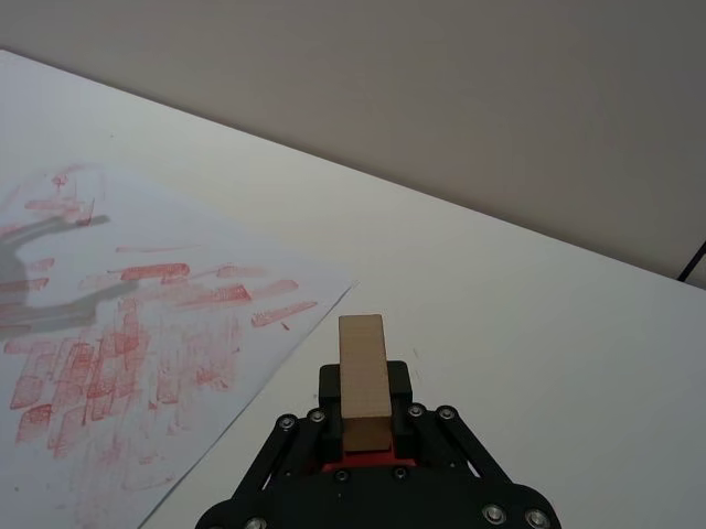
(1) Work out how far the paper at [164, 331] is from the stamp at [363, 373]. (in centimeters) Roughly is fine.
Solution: 14 centimeters
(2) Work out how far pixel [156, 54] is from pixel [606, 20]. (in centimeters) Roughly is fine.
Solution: 42 centimeters
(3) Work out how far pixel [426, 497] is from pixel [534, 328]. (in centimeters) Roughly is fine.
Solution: 19 centimeters
